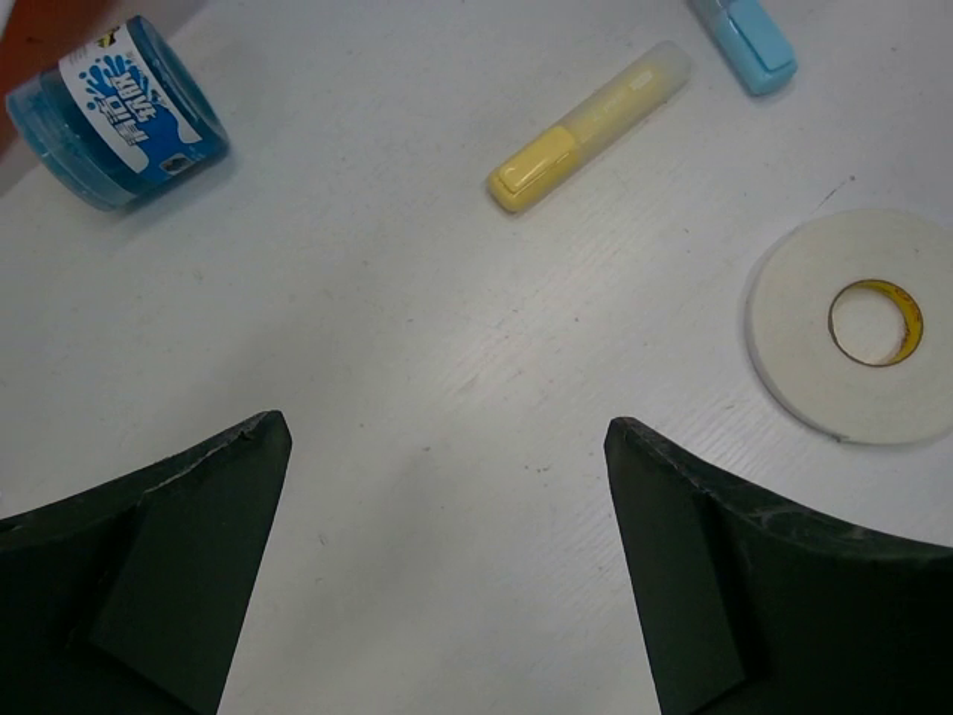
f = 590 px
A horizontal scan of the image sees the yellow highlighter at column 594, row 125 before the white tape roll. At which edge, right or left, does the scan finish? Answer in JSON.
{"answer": "right"}
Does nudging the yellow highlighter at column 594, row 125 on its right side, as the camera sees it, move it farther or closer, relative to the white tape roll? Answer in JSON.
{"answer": "farther"}
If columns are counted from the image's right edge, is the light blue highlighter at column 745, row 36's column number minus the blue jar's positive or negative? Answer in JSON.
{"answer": "negative"}
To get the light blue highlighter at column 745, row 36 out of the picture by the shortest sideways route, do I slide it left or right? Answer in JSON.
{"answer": "right"}
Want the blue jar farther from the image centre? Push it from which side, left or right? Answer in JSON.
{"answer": "right"}
